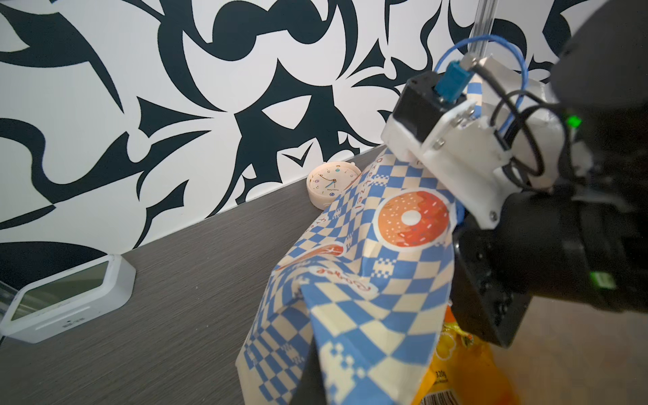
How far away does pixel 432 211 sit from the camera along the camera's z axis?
14.3cm

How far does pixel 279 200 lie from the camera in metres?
0.518

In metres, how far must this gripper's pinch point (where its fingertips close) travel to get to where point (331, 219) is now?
0.099

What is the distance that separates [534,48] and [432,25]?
263mm

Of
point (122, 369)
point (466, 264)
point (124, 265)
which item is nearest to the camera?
point (466, 264)

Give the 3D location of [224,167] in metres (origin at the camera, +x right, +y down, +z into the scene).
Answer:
(-0.238, -0.055, 0.501)

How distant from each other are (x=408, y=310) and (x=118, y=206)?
559 mm

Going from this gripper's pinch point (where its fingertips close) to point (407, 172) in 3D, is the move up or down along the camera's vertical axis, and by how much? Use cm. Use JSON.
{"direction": "up", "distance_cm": 6.5}

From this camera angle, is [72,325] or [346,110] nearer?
[72,325]

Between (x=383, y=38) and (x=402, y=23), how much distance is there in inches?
2.35

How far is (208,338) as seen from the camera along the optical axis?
31.6 cm

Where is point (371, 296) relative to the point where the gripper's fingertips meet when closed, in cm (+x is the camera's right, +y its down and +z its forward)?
(2.0, -0.3, 1.7)

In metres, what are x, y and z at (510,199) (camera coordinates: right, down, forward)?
(0.104, 0.003, 0.132)

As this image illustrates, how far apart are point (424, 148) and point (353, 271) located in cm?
8.5

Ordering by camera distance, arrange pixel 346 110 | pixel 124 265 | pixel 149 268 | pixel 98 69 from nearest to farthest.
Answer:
pixel 98 69
pixel 124 265
pixel 149 268
pixel 346 110

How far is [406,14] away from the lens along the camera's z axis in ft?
1.776

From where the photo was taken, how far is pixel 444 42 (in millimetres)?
636

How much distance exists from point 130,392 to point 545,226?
44.7cm

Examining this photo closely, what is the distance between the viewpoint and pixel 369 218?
0.154m

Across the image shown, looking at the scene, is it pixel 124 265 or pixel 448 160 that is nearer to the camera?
pixel 448 160

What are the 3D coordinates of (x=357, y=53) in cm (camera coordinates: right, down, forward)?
(6.0, -30.7, 53.0)

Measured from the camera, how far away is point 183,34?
369 mm

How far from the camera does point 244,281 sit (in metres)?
0.375

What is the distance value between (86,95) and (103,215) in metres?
0.205

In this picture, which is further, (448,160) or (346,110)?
(346,110)

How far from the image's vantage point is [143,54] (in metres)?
0.356

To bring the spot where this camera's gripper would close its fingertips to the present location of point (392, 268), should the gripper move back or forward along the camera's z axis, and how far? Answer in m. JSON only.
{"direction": "forward", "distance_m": 0.032}
